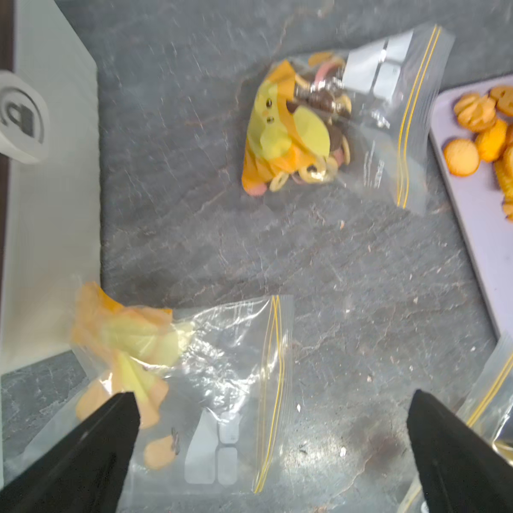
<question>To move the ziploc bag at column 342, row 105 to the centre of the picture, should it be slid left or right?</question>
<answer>left</answer>
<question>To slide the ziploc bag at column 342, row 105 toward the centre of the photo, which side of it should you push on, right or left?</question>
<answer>right</answer>
